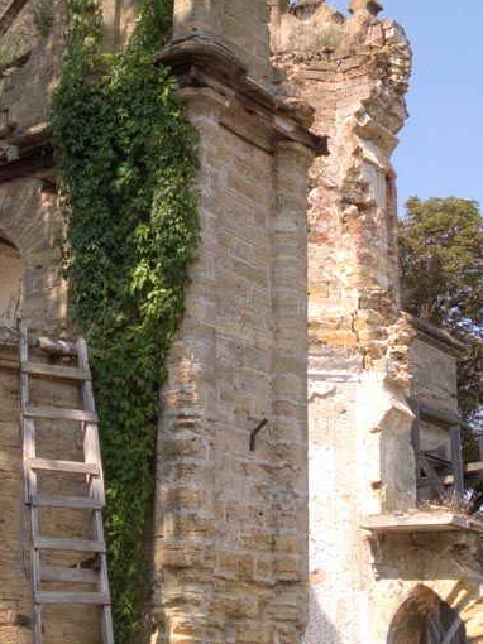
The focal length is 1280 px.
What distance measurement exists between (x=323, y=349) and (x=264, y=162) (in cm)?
854

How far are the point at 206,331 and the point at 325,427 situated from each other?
31.2 ft

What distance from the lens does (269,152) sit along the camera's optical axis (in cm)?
1101

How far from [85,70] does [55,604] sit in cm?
456

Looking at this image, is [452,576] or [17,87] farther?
[452,576]

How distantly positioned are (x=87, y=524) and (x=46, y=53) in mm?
4684

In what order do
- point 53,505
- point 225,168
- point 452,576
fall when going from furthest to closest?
1. point 452,576
2. point 225,168
3. point 53,505

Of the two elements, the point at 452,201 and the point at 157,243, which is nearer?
the point at 157,243

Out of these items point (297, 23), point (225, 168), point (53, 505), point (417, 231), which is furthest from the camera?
point (417, 231)

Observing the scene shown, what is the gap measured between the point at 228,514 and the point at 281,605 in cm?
90

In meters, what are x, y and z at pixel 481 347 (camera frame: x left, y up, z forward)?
(-4.87, -0.53, 26.35)

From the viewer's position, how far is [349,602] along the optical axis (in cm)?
1809

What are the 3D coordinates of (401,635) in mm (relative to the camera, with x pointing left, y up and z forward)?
(-2221, -4373, 17987)

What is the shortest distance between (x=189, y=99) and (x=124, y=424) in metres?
2.67

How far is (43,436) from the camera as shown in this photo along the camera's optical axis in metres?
9.01

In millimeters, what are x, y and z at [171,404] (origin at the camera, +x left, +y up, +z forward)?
(517, -610, 9407)

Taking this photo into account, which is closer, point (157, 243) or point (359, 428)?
point (157, 243)

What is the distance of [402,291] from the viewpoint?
27998 millimetres

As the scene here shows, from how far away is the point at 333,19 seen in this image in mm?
21509

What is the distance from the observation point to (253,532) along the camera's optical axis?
9.81 m

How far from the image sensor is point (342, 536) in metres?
18.4

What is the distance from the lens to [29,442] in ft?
28.1

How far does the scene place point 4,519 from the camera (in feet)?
28.3
